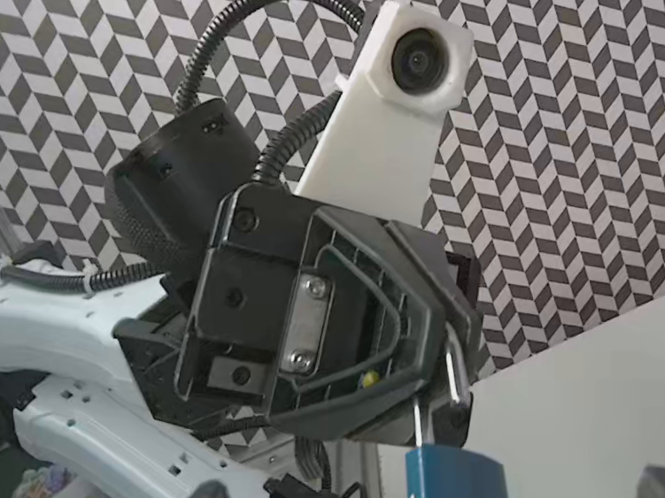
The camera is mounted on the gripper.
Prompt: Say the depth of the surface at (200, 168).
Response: 27.0 cm

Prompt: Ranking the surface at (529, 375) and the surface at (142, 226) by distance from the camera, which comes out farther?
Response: the surface at (529, 375)

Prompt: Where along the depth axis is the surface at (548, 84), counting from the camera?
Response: 64.5 cm

